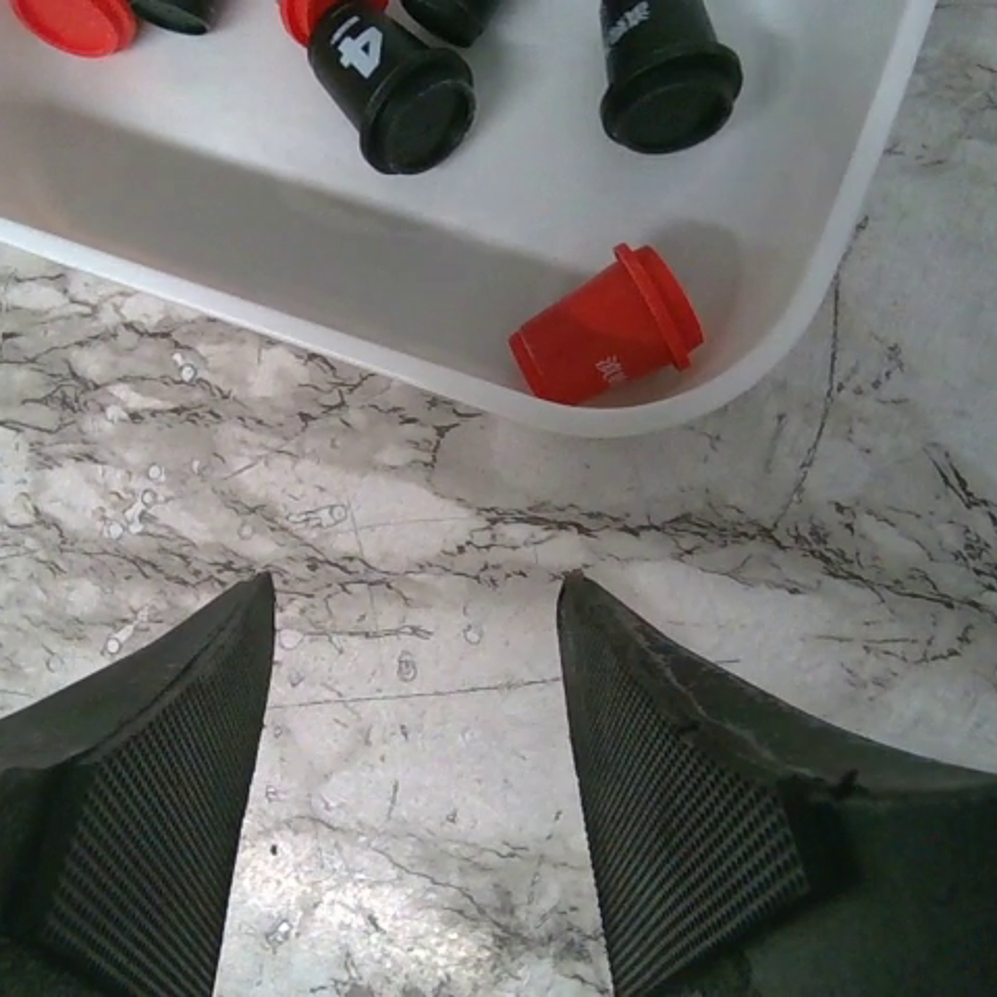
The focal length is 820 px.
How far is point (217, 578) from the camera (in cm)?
24.9
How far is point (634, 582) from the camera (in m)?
0.234
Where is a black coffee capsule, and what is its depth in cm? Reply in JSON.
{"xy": [676, 82], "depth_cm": 20.3}
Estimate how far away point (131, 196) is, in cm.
25.1
